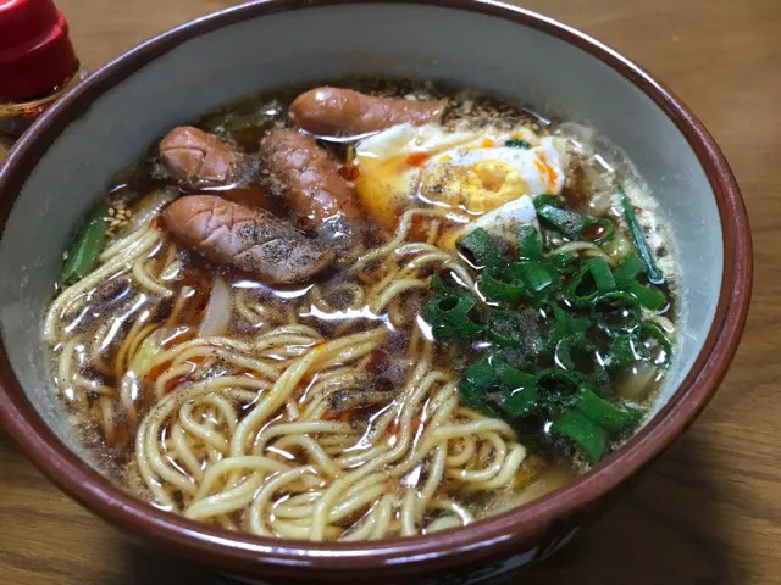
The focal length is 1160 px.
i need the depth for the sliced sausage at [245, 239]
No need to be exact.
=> Close to 292 millimeters.
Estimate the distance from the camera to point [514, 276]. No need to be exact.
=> Looks like 288 millimeters.
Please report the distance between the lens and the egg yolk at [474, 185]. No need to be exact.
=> The egg yolk at [474, 185] sits about 310 millimeters away.
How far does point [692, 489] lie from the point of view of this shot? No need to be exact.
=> About 272 millimeters.
